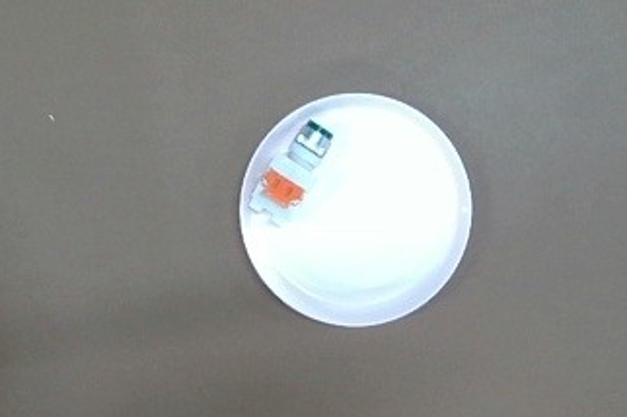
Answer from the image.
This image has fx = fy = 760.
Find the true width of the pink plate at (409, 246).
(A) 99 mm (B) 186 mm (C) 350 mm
B
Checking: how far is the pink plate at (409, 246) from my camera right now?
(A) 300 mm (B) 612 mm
B
